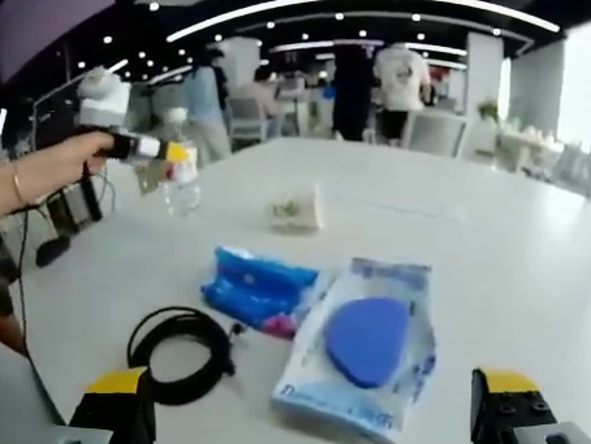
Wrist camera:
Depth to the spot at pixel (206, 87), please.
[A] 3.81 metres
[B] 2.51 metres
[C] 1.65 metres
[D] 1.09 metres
[B] 2.51 metres
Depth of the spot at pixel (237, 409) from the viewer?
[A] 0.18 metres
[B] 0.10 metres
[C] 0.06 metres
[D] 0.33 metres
[A] 0.18 metres
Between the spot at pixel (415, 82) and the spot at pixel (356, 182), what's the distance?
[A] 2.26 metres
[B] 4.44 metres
[A] 2.26 metres
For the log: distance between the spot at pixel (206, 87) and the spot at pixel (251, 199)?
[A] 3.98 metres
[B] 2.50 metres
[B] 2.50 metres
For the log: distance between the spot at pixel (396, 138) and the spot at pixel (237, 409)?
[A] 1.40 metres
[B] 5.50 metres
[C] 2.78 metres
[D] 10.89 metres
[C] 2.78 metres
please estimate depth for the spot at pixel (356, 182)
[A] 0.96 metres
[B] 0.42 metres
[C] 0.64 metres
[C] 0.64 metres
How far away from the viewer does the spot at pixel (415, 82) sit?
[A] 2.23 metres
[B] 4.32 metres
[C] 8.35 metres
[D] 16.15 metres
[A] 2.23 metres
